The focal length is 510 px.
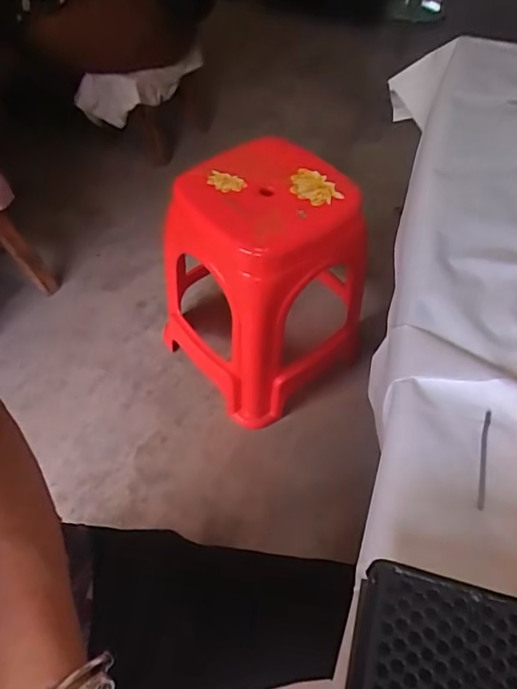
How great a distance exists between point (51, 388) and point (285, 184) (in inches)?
28.91

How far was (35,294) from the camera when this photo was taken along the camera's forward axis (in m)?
1.419

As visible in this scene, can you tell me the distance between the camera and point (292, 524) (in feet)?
3.307

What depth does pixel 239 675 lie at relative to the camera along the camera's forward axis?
0.470 meters

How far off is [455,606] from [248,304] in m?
0.633

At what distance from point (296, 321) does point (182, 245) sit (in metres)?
0.402

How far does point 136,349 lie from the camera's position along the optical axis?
127.6 cm

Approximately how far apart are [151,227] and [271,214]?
31.50 inches

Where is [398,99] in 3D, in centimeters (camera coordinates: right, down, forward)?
(29.8, -52.1, 108.2)

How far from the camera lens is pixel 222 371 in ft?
3.640

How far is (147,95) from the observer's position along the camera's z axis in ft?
5.079

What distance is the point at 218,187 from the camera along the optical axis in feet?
3.038

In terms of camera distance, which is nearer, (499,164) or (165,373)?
(499,164)

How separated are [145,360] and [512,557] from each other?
3.185 ft

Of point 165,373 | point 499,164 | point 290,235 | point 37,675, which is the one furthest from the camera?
point 165,373

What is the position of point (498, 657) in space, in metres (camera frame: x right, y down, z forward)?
(0.150, 0.195, 0.317)

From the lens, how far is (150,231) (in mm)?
1579

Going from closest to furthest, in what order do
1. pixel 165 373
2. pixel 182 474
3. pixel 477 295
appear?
pixel 477 295 < pixel 182 474 < pixel 165 373

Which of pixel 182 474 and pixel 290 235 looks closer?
pixel 290 235

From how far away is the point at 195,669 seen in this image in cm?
47.1

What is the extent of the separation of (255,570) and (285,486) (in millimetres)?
561

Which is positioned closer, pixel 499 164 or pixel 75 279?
pixel 499 164

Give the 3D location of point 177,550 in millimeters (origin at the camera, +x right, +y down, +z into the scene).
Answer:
(-80, 202, 499)
